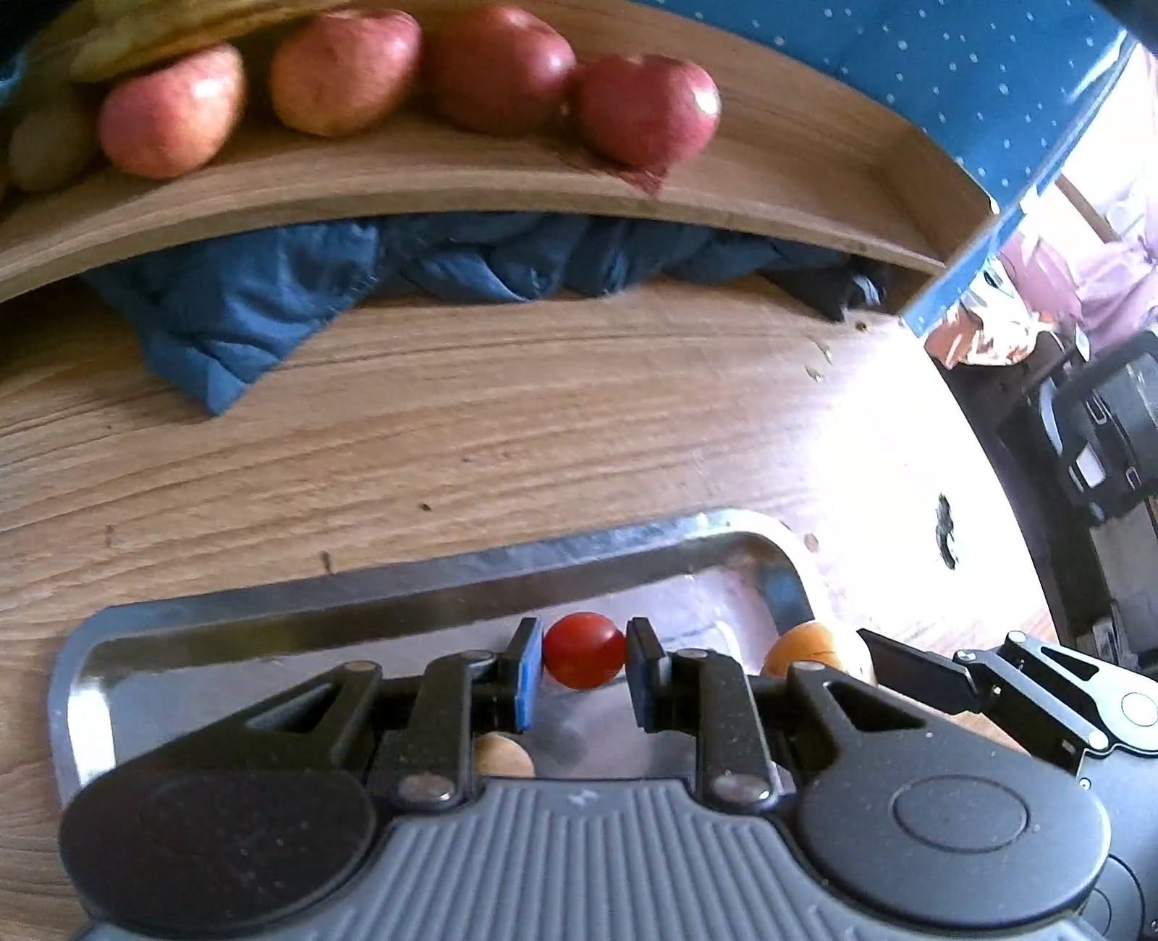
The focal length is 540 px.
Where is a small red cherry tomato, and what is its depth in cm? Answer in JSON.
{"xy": [582, 649], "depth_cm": 14.4}
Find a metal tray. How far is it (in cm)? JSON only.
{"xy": [434, 579], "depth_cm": 16.6}
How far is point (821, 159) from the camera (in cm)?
31.3
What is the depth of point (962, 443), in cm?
32.7
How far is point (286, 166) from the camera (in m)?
0.158
